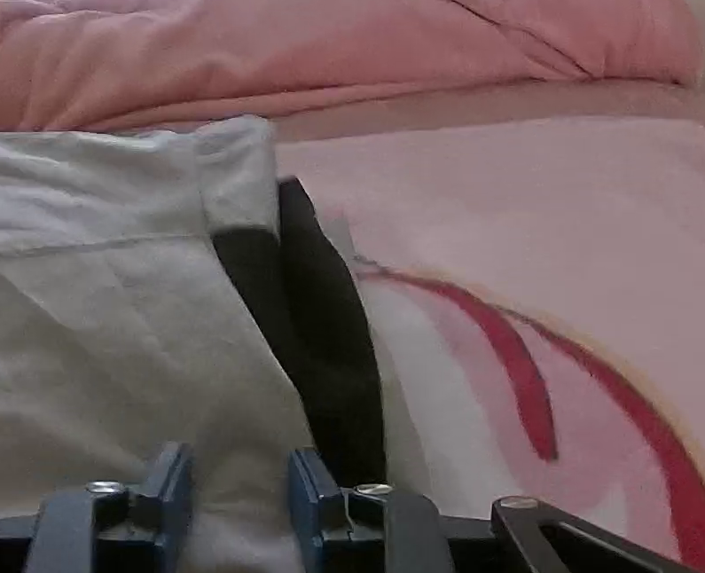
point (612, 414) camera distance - 23 cm
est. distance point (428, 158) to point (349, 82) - 22 cm
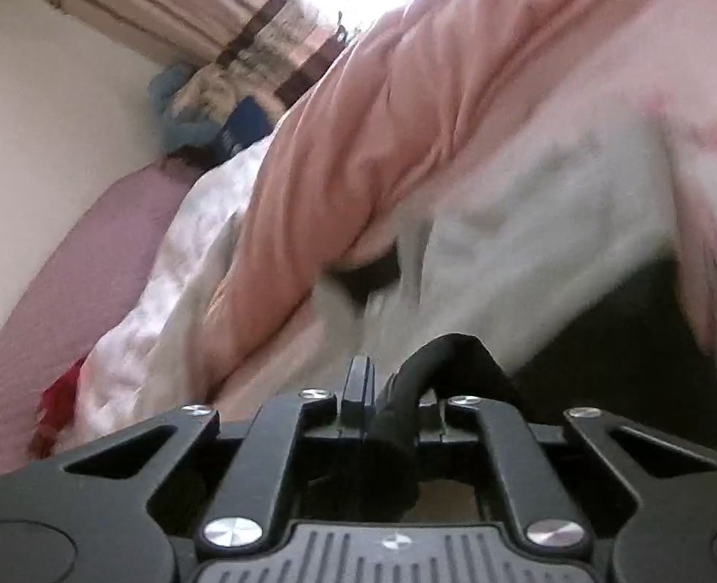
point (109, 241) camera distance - 197 cm
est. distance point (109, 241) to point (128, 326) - 79 cm
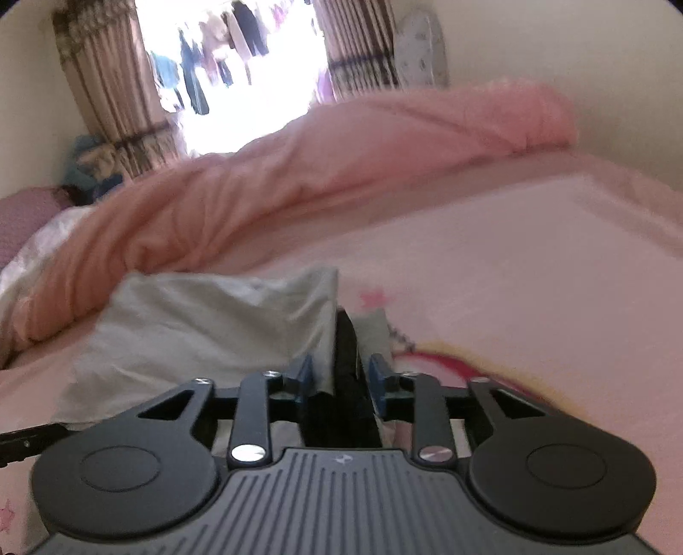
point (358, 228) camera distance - 39 cm
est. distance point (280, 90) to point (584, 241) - 288 cm
